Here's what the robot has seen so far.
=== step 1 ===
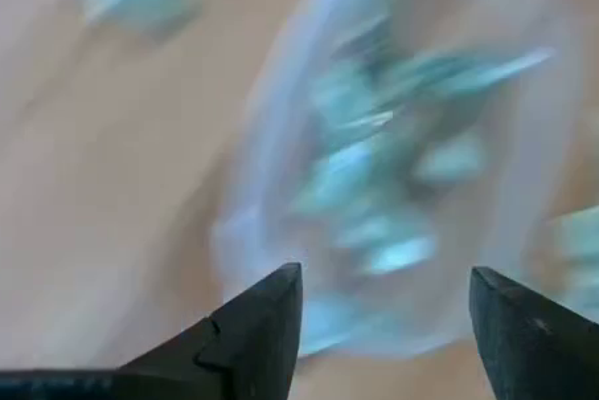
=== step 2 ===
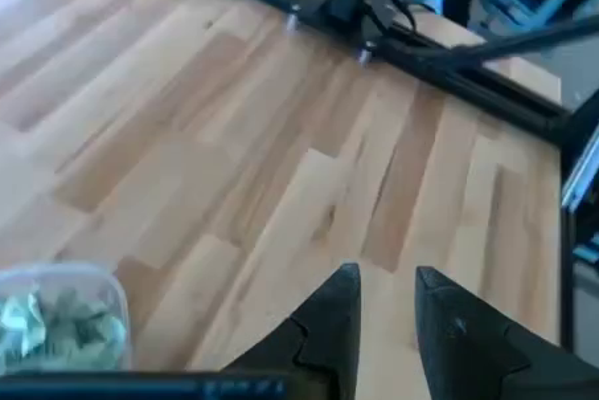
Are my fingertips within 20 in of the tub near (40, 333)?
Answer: yep
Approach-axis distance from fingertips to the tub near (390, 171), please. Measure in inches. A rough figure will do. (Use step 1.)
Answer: around 4 in
